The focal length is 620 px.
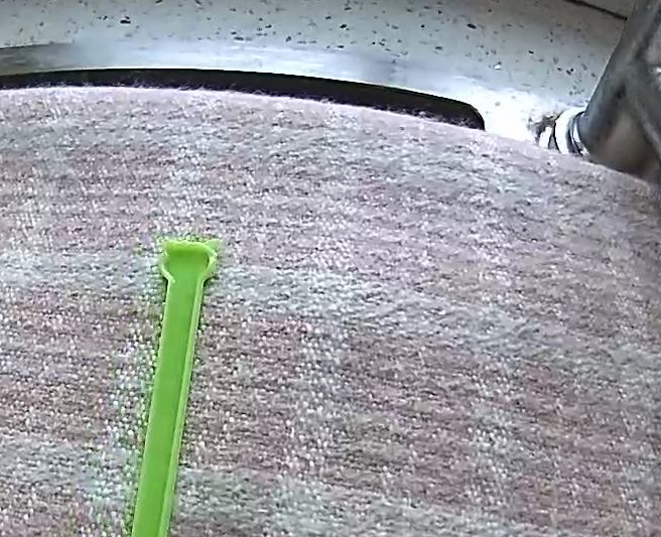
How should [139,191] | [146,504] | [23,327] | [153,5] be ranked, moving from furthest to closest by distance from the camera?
[153,5] → [139,191] → [23,327] → [146,504]

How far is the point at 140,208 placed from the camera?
0.507 ft

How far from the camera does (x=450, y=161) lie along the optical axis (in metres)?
0.168

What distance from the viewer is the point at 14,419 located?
123 mm

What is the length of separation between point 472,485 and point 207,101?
0.402 ft

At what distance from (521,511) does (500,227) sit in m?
0.071

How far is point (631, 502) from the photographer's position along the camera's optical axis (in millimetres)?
126

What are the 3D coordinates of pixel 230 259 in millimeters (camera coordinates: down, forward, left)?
(-2, 147, 23)

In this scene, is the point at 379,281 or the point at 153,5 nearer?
the point at 379,281

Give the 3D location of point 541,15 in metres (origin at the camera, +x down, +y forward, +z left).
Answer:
(-0.132, 0.286, -0.112)

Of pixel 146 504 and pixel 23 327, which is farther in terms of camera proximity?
pixel 23 327

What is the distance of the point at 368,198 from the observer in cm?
16.0

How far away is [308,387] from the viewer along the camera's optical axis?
5.18 inches

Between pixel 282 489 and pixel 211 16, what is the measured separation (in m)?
0.211

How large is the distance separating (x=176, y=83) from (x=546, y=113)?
14.3 cm

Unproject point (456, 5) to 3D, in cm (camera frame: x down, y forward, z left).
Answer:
(-12.8, 27.9, -6.7)

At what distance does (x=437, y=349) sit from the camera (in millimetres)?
139

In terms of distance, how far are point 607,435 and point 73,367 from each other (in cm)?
12.5

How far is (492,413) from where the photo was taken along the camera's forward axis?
13.3 cm

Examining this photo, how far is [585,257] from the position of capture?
6.22 inches

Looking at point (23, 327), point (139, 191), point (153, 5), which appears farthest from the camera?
point (153, 5)

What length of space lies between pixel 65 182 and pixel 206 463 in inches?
3.47

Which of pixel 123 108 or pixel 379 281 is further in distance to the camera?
pixel 123 108
